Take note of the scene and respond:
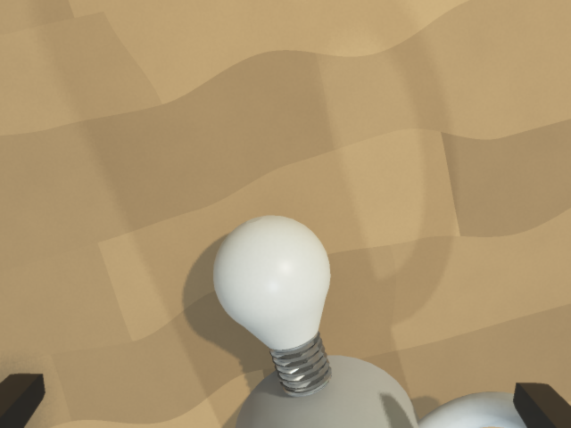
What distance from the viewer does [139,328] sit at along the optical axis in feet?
0.56

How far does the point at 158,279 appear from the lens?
0.550 ft

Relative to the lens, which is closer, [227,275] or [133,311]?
[227,275]

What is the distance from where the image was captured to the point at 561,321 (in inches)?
6.95

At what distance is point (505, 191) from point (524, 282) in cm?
3.3

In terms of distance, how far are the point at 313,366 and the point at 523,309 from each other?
79 millimetres

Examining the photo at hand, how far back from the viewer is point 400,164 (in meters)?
0.16

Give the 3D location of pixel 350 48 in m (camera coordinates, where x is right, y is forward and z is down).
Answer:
(0.020, 0.153, -0.051)

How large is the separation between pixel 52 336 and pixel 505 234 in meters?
0.16

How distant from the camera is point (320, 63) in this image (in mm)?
154

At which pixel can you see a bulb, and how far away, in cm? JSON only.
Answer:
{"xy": [278, 295], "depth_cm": 13.3}

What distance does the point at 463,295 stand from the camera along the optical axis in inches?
6.81

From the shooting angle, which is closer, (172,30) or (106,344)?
(172,30)

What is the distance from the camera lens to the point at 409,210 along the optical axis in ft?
0.54

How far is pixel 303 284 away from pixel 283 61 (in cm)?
6.9

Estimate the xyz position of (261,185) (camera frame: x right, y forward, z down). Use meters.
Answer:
(-0.008, 0.162, -0.009)

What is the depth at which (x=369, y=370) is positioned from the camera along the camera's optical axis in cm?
17.1
